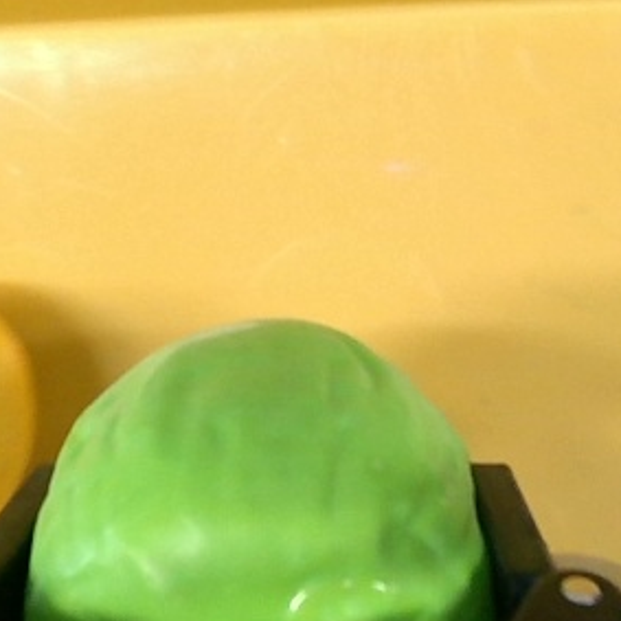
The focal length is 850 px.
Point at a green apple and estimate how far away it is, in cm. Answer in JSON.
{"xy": [257, 536], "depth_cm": 11.3}
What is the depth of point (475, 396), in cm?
22.3
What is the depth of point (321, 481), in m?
0.120
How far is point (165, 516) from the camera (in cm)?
11.5
